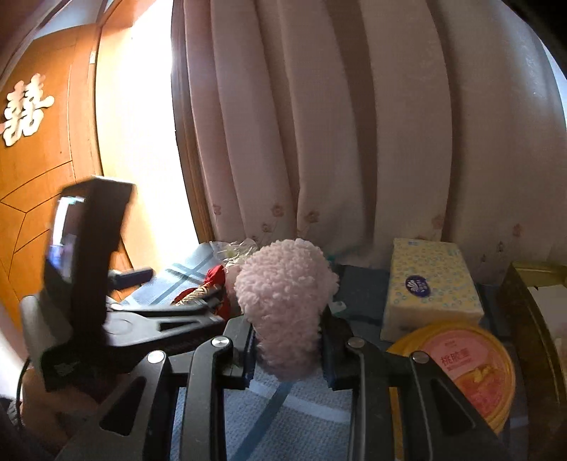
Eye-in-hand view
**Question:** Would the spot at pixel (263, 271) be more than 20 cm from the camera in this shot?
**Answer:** no

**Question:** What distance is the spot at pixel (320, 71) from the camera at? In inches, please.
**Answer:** 7

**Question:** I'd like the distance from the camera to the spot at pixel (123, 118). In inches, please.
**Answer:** 30

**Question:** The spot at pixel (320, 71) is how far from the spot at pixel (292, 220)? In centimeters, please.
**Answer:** 20

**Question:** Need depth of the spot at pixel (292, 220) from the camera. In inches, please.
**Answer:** 12

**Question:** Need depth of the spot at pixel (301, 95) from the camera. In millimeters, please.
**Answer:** 186

